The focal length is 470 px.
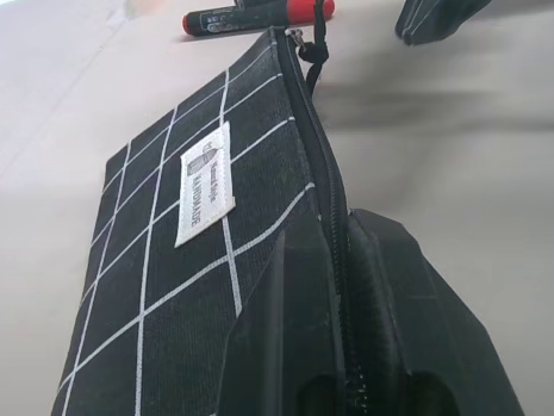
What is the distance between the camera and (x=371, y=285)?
7.0cm

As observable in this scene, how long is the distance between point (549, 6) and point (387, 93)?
110mm

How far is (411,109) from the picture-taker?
230mm

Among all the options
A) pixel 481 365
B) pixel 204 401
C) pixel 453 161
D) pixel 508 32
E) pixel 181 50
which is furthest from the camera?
pixel 181 50

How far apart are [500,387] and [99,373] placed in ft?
0.438

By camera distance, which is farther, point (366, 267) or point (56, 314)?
point (56, 314)

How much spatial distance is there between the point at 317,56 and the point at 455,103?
0.070 m

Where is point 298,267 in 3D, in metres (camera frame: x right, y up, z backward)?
(0.003, -0.009, -0.072)

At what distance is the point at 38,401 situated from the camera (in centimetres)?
18.9

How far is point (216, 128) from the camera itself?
19.3cm

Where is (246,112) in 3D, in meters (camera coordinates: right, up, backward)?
(-0.012, 0.036, -0.180)

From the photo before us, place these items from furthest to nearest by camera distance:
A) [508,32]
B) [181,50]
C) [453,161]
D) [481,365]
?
[181,50] > [508,32] > [453,161] > [481,365]

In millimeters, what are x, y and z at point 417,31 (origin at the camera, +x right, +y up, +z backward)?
(43, 54, -143)

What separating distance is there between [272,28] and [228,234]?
107mm

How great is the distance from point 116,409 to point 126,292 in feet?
0.143

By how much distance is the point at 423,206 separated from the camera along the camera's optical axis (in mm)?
185

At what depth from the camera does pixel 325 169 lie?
0.409 ft

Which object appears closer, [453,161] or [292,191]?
[292,191]

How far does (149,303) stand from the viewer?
0.155 metres

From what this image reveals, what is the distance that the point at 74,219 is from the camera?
265 mm

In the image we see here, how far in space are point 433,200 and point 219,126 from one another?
90mm

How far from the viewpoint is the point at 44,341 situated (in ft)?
0.686

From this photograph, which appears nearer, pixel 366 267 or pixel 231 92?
pixel 366 267
